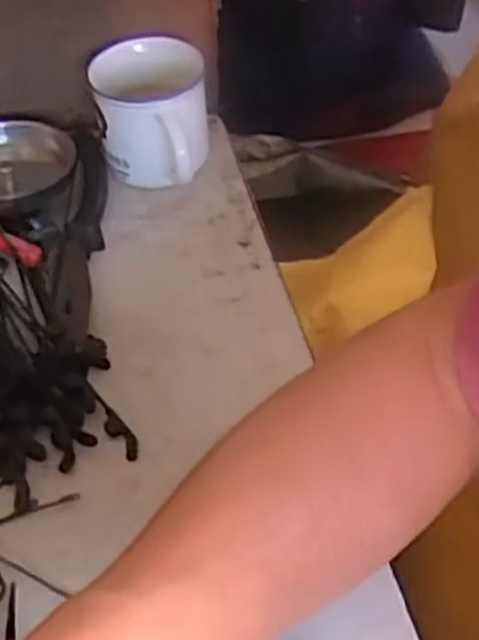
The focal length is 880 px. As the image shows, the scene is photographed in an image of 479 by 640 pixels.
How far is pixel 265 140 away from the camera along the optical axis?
77.8cm

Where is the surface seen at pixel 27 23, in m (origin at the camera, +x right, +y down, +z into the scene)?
(-0.121, -0.169, 0.492)

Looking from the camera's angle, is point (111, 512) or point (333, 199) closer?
point (111, 512)

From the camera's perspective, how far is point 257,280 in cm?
45.5

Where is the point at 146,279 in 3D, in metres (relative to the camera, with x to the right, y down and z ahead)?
(-0.048, -0.021, 0.455)

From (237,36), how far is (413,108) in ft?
0.84

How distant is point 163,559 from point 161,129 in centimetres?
27.9

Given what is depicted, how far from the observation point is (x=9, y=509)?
0.36 metres

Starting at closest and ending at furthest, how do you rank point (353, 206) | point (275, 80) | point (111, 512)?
point (111, 512), point (353, 206), point (275, 80)

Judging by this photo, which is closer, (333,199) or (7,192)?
(7,192)

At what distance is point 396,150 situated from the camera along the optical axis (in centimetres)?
100.9

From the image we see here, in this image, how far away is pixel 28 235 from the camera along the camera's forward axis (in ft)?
1.52

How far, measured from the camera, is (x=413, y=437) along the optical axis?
299 mm

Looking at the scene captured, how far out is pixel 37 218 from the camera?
0.47 meters

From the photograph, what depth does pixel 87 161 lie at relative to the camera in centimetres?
51.0

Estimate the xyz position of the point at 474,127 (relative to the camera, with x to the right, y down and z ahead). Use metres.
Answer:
(0.199, -0.164, 0.752)

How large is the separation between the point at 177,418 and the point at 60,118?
0.770 ft

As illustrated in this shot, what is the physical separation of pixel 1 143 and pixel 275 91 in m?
0.43

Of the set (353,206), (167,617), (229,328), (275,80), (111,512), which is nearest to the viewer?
(167,617)

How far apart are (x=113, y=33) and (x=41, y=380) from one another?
221 millimetres

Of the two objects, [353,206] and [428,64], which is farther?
[428,64]

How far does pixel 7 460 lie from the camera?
37.2cm

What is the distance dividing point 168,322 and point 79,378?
0.06 metres
